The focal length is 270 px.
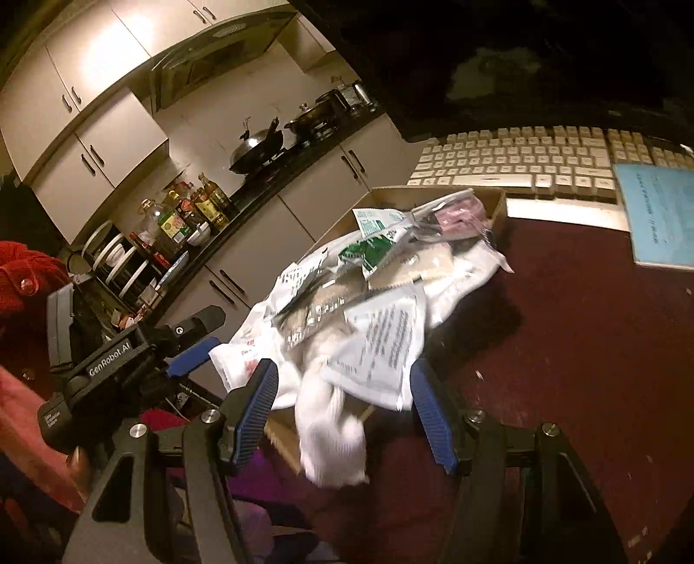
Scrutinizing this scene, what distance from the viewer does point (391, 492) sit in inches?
5.14

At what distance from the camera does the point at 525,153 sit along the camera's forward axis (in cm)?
22.9

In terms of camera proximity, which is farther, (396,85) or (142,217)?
(142,217)

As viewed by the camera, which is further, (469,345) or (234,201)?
(234,201)

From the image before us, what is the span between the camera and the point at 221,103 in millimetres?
1098

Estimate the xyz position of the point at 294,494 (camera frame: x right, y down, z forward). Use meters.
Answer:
(-0.037, 0.151, 0.156)

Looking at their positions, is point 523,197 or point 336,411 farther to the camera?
point 523,197

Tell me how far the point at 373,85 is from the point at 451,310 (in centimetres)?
38.3

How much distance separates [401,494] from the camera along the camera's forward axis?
127mm

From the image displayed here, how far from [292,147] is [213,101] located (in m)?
0.567

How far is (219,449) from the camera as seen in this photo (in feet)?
0.206

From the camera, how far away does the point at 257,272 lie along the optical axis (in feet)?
3.181

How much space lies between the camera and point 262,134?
103.2cm

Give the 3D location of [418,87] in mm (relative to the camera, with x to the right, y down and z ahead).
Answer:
(107, -297, 292)

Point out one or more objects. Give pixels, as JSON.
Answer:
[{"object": "box", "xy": [495, 208]}]

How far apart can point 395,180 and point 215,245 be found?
3.075 feet

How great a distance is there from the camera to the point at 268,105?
4.117 feet

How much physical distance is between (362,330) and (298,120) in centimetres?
140.6
